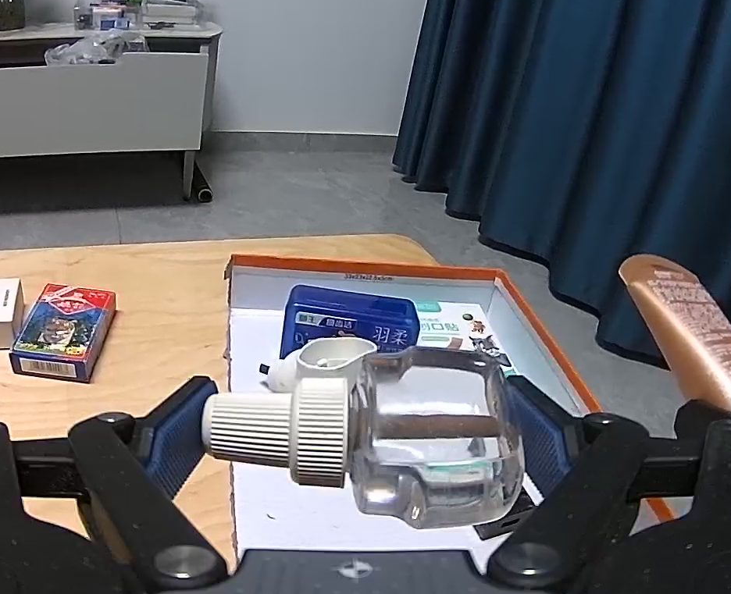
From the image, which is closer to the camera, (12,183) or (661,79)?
(661,79)

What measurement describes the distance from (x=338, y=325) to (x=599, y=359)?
90.2cm

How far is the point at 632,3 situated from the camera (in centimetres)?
102.1

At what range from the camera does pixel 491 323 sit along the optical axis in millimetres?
457

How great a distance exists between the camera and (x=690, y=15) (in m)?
0.899

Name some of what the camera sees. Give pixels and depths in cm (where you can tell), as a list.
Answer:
- box (526,300)
- bottle (425,436): 11.7 cm

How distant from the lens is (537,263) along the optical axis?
4.767 feet

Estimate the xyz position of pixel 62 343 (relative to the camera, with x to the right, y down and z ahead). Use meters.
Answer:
(-0.195, 0.033, 0.339)

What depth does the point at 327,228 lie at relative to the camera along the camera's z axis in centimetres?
141.3

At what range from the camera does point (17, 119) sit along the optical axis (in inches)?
40.42

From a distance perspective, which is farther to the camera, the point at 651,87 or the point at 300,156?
the point at 300,156

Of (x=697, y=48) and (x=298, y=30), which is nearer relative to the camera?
(x=697, y=48)

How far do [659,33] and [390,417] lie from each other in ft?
3.827

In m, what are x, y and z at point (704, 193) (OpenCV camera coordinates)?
(0.628, -0.183, 0.932)

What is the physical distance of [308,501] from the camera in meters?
0.298

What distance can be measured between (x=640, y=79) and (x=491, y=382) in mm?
1144

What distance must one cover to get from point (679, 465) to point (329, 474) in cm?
7.1

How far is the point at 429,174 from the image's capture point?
1701 millimetres
